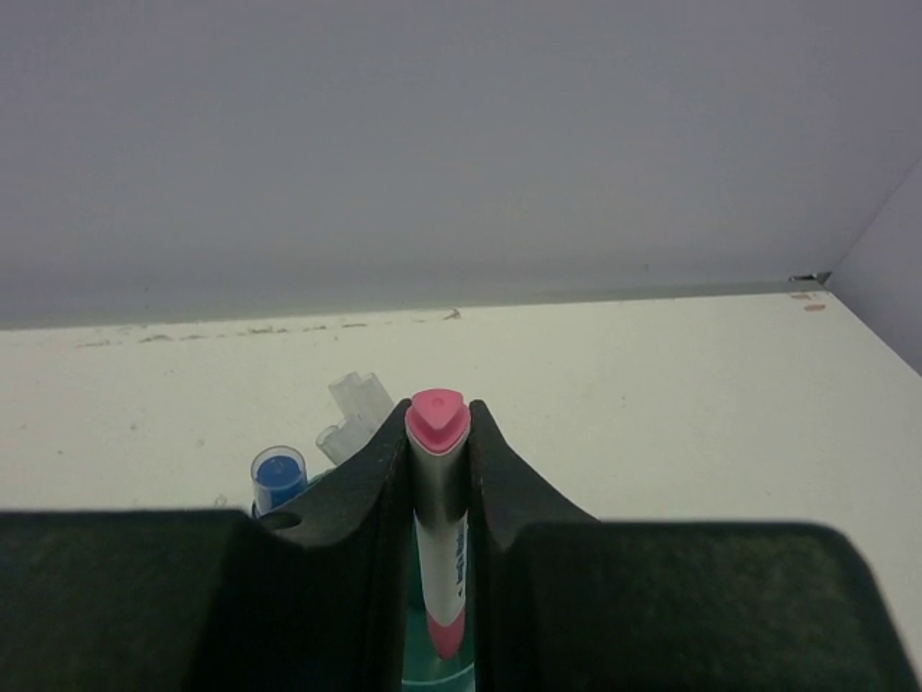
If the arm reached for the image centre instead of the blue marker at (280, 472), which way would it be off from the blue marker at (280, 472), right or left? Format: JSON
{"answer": "right"}
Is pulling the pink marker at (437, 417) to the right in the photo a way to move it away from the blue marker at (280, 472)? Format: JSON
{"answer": "yes"}
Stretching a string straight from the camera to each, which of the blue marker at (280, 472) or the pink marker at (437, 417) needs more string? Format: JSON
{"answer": "the blue marker"}
